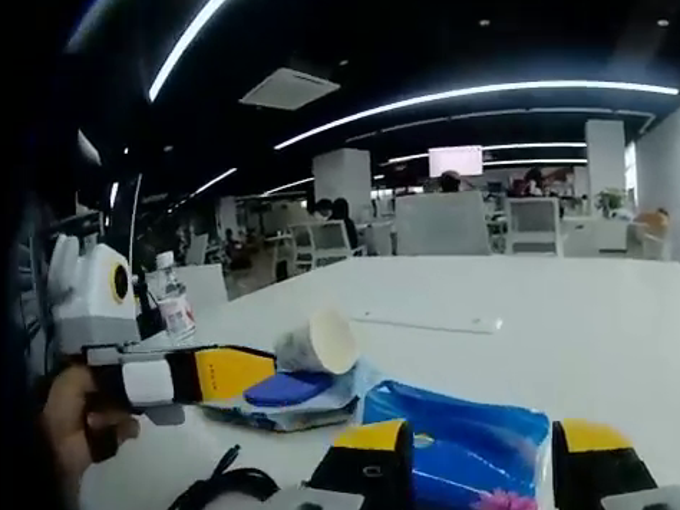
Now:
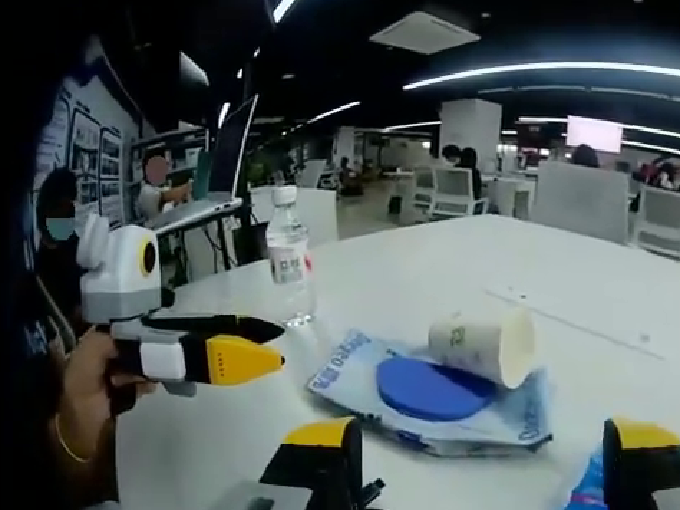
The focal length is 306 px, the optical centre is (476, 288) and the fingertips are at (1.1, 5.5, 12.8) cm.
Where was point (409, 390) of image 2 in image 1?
[263, 389]
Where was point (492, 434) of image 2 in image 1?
[317, 405]
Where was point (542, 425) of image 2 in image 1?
[354, 392]
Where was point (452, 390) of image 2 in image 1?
[294, 384]
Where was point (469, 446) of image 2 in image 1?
[302, 417]
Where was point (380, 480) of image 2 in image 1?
[238, 445]
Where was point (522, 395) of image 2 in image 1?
[347, 378]
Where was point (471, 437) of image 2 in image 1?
[300, 408]
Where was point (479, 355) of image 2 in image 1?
[303, 350]
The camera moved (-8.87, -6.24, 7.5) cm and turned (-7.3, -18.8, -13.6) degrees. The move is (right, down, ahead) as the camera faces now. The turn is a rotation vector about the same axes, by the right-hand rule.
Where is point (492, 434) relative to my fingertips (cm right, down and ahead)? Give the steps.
Match in image 1: (317, 405)
Lens distortion: large, but it mostly cancels out here
Corrected for the turn = (317, 405) rotated by (7.3, 18.8, 13.6) degrees = (417, 328)
Shift in y = 328 − 434 = -106 px
Pixels from centre = 328 − 288 = 40 px
Depth = (focal length × move down − pixels from centre × move ahead) / shift = (306 × (-6.24) − 40 × 7.5) / (-106) = (-1909.44 − 300) / (-106) = -2209.44 / (-106) = 20.8 cm
Right of the camera ≈ 1.2 cm
Down from the camera ≈ 10.8 cm
Offset = (right, down, depth) − fingertips = (1.2, 10.8, 20.8) − (1.1, 5.5, 12.8) = (0.1, 5.3, 8.0) cm
Would closing now pinch that exact spot? no
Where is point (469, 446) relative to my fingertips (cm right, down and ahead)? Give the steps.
Match in image 1: (302, 417)
Lens distortion: large, but it mostly cancels out here
Corrected for the turn = (302, 417) rotated by (7.3, 18.8, 13.6) degrees = (404, 334)
Shift in y = 334 − 446 = -112 px
Pixels from centre = 334 − 288 = 46 px
Depth = (focal length × move down − pixels from centre × move ahead) / shift = (306 × (-6.24) − 46 × 7.5) / (-112) = (-1909.44 − 345) / (-112) = -2254.44 / (-112) = 20.1 cm
Right of the camera ≈ -0.5 cm
Down from the camera ≈ 11.4 cm
Offset = (right, down, depth) − fingertips = (-0.5, 11.4, 20.1) − (1.1, 5.5, 12.8) = (-1.6, 5.9, 7.3) cm
Would closing now pinch that exact spot? no
